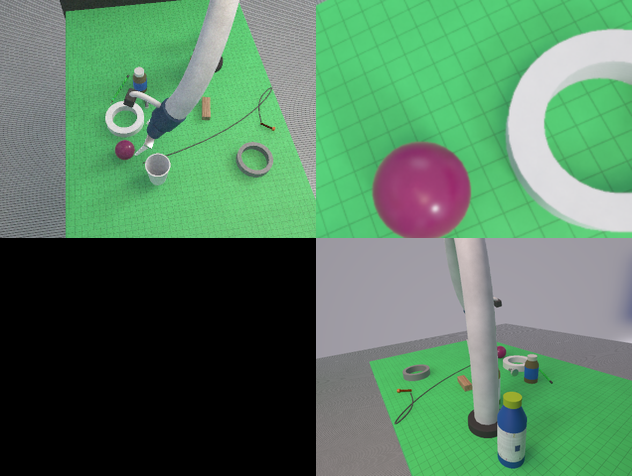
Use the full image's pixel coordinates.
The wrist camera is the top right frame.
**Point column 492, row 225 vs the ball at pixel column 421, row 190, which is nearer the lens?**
The ball at pixel column 421, row 190, by the look of it.

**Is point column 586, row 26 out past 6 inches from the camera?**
yes

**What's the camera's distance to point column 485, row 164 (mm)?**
Estimated at 232 millimeters.

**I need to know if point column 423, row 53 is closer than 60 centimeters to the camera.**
yes

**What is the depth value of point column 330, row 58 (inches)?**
The depth is 10.1 inches.

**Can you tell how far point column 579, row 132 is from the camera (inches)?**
I'd say 9.3 inches.

